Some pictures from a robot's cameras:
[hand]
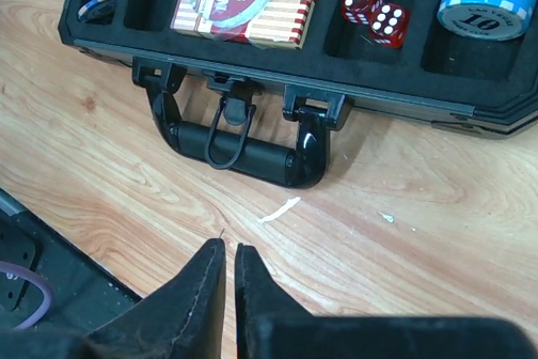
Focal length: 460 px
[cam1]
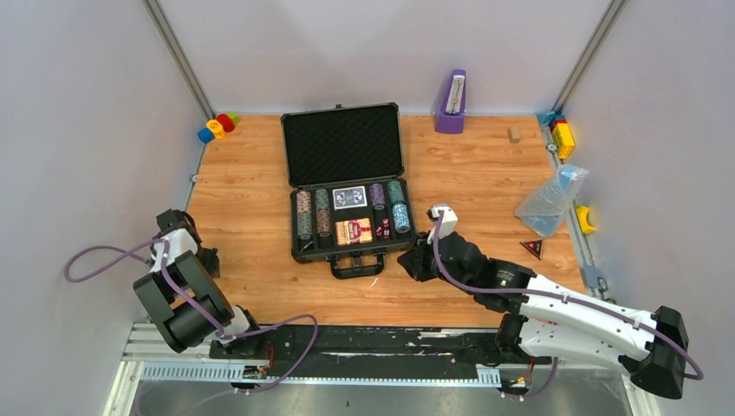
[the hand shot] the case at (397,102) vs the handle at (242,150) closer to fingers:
The case
